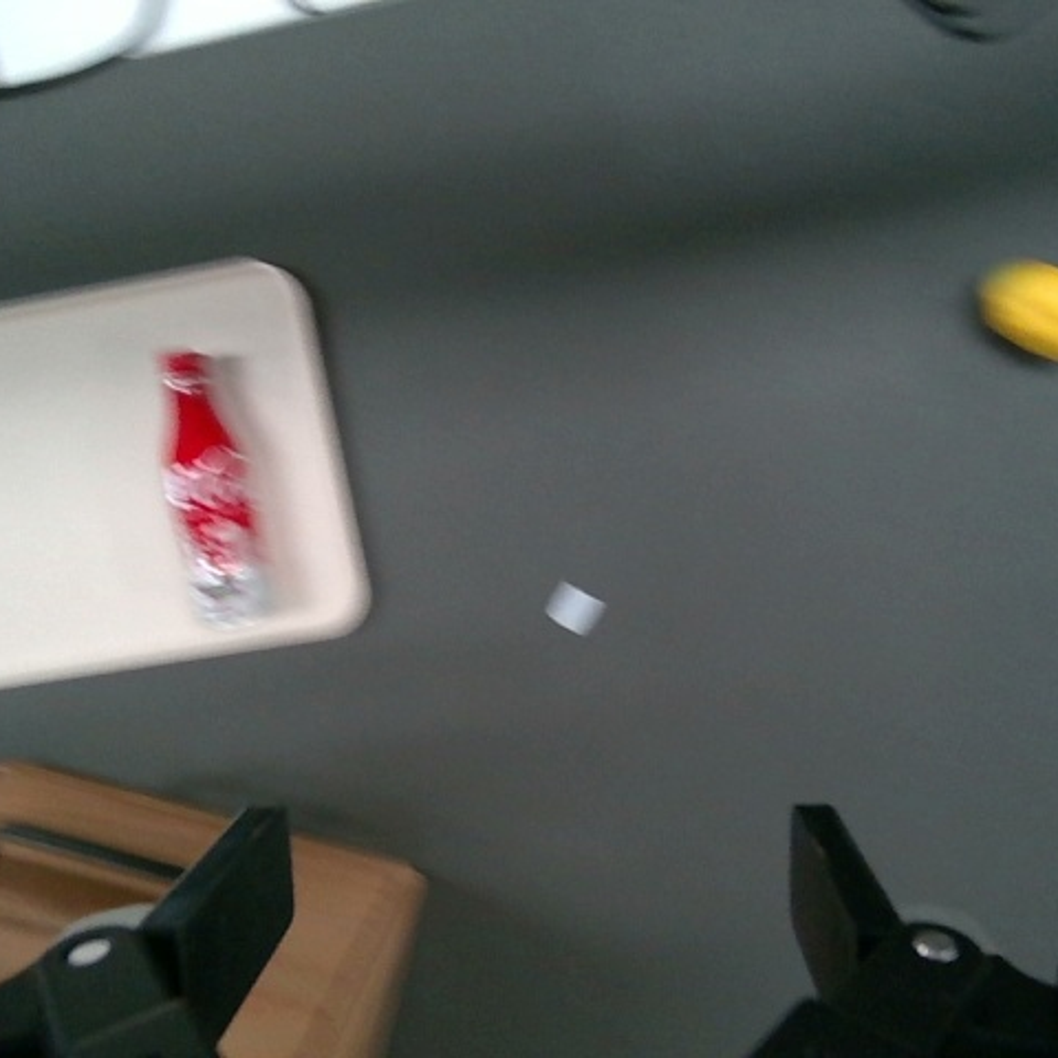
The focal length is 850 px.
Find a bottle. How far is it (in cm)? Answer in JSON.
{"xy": [210, 490], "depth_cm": 57.1}
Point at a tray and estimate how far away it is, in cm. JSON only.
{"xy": [27, 510], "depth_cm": 62.4}
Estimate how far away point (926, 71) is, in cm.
55.3
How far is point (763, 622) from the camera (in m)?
0.617
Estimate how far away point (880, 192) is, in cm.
56.7
